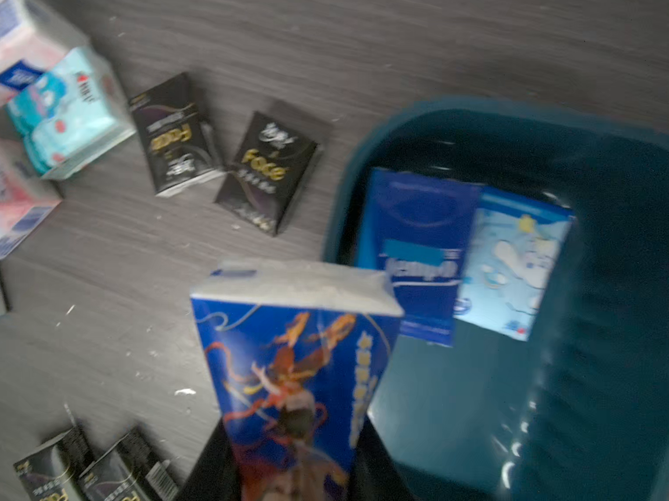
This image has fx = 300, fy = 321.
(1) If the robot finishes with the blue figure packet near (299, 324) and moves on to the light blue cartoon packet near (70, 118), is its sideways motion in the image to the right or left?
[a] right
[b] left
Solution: b
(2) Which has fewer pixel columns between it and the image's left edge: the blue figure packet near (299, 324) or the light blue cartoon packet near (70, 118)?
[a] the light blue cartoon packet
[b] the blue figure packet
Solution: a
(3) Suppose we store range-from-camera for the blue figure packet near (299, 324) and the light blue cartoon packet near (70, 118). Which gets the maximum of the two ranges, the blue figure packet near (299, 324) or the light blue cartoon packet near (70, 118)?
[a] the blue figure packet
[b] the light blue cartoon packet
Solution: b
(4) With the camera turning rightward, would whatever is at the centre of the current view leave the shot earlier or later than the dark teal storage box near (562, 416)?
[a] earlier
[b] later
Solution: a
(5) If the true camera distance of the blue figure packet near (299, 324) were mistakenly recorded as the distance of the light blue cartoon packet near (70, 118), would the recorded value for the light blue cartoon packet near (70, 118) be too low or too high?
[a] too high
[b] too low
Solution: b
